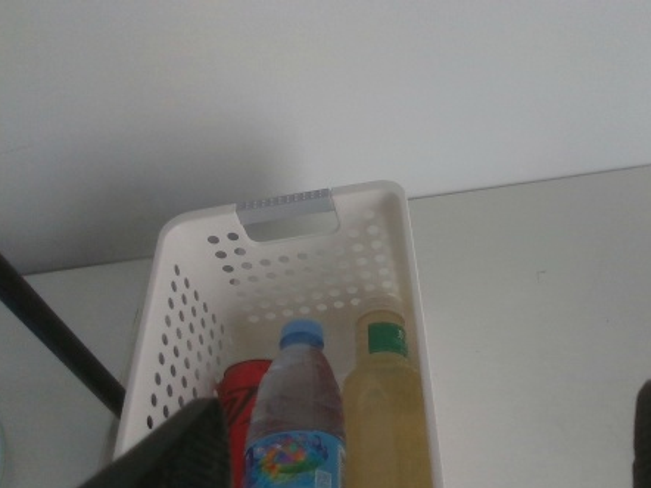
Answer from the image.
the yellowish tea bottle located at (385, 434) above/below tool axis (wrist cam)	down 18.8 centimetres
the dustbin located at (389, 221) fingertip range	39.2 centimetres
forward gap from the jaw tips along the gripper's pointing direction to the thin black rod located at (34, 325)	30.2 centimetres
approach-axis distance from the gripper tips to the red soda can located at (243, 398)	31.2 centimetres
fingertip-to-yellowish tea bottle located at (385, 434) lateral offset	left 2.5 centimetres
